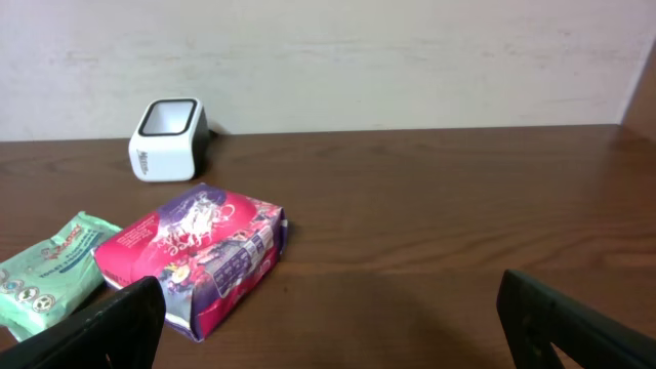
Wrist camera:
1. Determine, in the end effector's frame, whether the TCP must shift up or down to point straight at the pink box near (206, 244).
You'd move down.
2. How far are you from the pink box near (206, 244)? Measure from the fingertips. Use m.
Close to 0.211m.
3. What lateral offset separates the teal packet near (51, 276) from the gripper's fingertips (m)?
0.229m left, more or less.
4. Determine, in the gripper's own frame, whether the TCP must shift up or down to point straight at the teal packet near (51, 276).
It's down in the gripper's frame.
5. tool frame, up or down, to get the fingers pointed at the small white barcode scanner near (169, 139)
The gripper should go down.
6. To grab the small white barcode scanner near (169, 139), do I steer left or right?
Confirmed: left.
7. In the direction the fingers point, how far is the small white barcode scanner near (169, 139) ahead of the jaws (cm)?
The small white barcode scanner near (169, 139): 35.4cm.
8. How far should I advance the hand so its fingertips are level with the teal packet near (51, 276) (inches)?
It's 5.7in.
